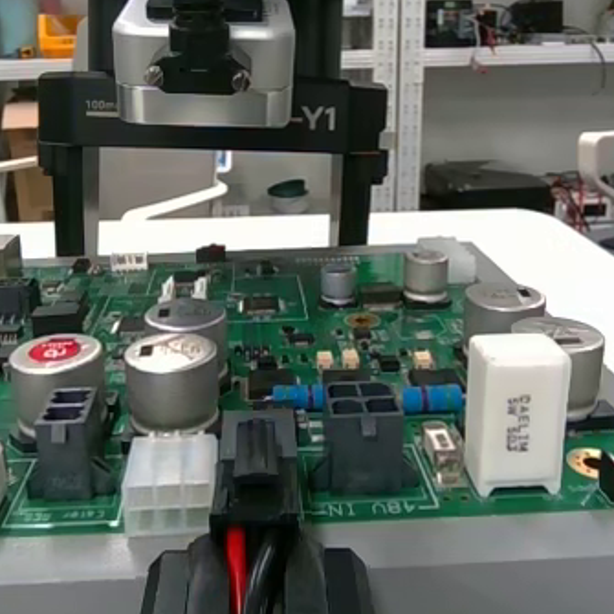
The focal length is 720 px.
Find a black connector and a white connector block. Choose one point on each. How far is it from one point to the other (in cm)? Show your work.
Black connector: at (255, 471), depth ~ 11.0 cm
White connector block: at (515, 415), depth ~ 11.9 cm
Difference across the image ~ 4.3 cm
Depth difference = 11.9 - 11.0 = 0.9 cm
Straight-line distance = sqrt(difference across the image**2 + depth difference**2) = sqrt(4.3**2 + 0.9**2) = 4.4 cm
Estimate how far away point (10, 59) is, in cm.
230.1
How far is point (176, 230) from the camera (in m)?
0.779
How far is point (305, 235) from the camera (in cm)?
74.4
